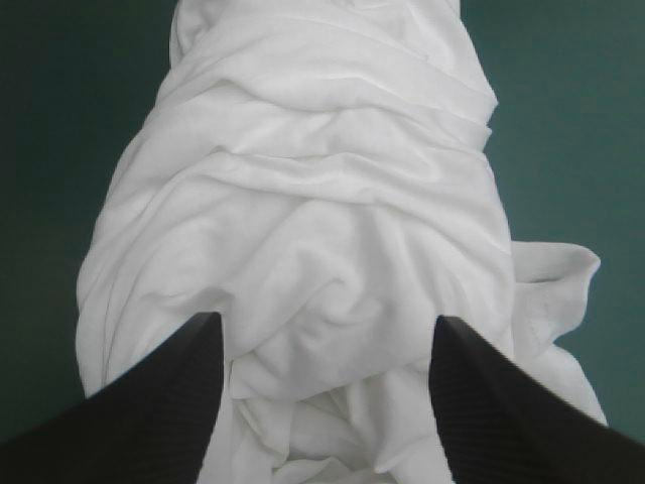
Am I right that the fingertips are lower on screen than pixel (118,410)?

no

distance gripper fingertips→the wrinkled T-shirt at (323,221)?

approximately 3.3 in

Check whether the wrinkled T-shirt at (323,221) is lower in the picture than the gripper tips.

no

